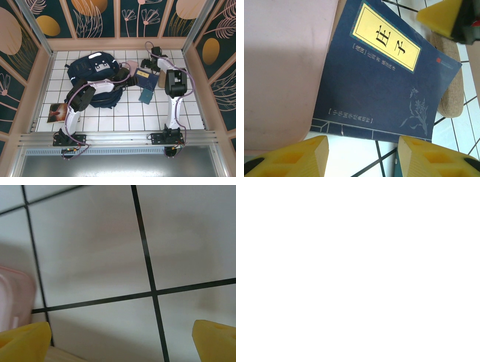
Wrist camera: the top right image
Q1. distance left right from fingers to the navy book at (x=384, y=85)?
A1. right 0.023 m

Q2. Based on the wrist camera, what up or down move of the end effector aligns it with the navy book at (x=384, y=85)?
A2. up 0.008 m

